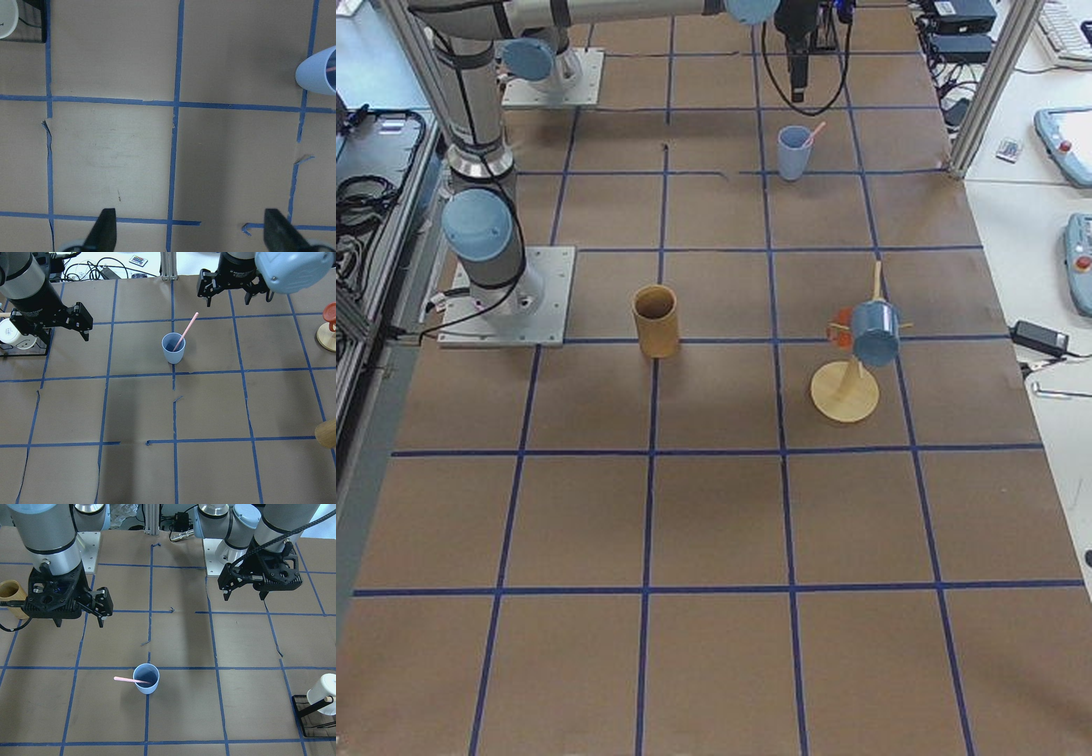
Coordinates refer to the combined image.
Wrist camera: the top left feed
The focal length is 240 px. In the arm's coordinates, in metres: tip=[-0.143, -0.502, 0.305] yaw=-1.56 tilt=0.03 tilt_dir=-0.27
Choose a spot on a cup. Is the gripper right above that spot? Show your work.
Cup: pixel (316, 71)
Spot straight below the gripper: (175, 142)
Gap right in the picture ≈ 0.215 m
Gap up in the picture ≈ 0.117 m
Picture right, in the arm's axes = (cos(yaw), sin(yaw)) = (cos(-1.56), sin(-1.56)) = (0.011, -1.000)
Picture up, in the arm's axes = (-sin(yaw), cos(yaw)) = (1.000, 0.011)
Move = gap right × picture right + gap up × picture up = 0.215 × (0.011, -1.000) + 0.117 × (1.000, 0.011) = (0.119, -0.214) m
Target = tip + move = (-0.143, -0.502) + (0.119, -0.214) = (-0.024, -0.716) m
Distance to move = √(0.119² + (-0.214)²) = 0.245 m
Lined up (within 0.02 m)? 0.245 ≥ 0.02, so no
